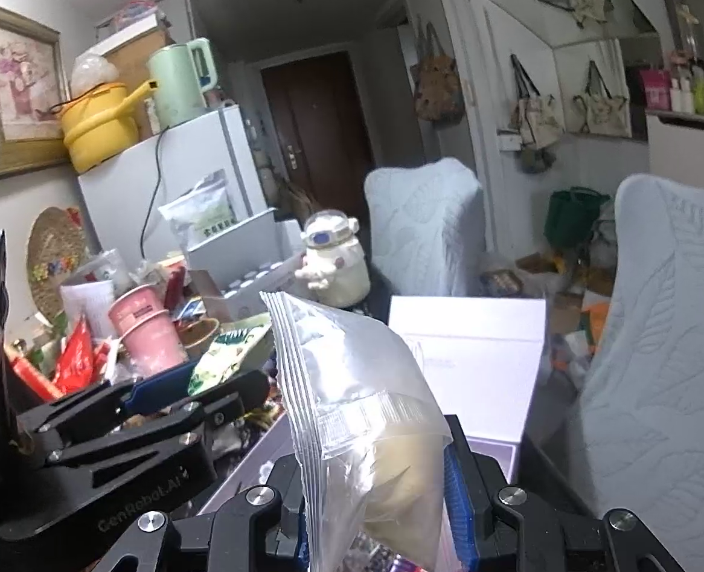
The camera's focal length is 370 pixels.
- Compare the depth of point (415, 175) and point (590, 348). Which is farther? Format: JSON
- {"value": "point (590, 348)"}
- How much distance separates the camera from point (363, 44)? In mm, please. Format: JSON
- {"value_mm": 3118}
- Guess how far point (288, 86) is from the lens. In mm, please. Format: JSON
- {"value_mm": 3335}
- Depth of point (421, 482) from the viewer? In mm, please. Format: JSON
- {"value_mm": 86}
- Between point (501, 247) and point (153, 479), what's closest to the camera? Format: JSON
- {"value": "point (153, 479)"}
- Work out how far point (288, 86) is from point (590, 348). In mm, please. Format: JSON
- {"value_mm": 3497}
